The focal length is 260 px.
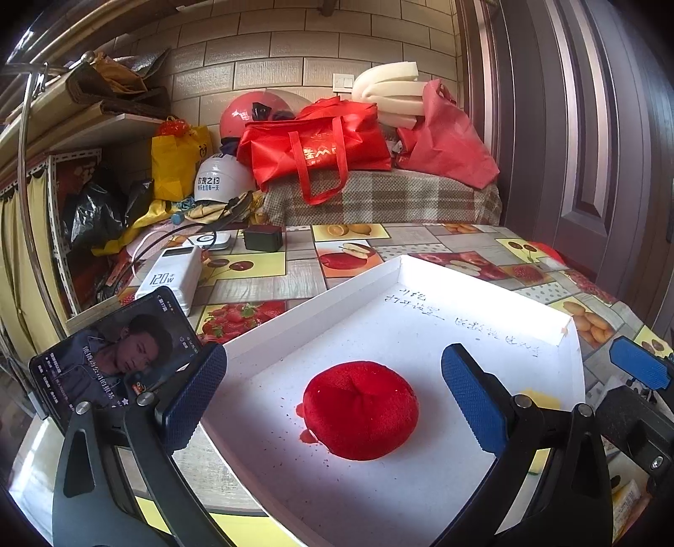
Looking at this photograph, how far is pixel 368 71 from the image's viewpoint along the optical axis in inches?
24.02

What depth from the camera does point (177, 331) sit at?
0.189 meters

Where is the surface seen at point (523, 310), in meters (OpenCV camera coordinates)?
(0.224, 0.041, 0.245)

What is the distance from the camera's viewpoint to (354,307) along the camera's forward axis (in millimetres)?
285

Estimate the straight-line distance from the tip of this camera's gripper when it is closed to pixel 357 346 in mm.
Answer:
114

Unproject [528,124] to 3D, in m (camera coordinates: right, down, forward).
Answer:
(0.669, -0.519, 0.582)

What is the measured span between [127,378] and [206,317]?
0.136 meters

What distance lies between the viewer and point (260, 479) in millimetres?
116

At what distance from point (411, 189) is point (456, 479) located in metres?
0.697

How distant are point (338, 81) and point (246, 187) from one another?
56.2cm

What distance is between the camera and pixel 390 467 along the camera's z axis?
0.128 metres

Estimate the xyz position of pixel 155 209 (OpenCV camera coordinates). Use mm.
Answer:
(-563, -210, 662)

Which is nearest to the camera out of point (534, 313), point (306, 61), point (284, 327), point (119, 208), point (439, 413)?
point (439, 413)

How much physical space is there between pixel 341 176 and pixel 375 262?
285 millimetres

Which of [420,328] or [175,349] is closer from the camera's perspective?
[175,349]

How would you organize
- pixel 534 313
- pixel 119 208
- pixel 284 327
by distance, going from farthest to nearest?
pixel 119 208 > pixel 534 313 > pixel 284 327

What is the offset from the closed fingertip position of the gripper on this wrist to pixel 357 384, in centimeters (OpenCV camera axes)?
(1.4, 2.8, 1.0)

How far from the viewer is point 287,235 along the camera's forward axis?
20.72 inches

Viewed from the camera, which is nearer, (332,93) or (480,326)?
(480,326)

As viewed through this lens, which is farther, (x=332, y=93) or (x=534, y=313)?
(x=332, y=93)

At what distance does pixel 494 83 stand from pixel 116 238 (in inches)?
55.15

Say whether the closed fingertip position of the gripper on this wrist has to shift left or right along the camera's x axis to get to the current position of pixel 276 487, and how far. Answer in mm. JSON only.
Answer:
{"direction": "left", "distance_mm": 33}

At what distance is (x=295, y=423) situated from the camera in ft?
0.522

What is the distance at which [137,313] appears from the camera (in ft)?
0.549

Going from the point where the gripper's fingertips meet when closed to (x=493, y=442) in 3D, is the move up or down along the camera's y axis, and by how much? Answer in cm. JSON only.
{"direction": "down", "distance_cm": 1.8}

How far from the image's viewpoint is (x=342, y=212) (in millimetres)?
699

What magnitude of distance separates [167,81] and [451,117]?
1.088 meters
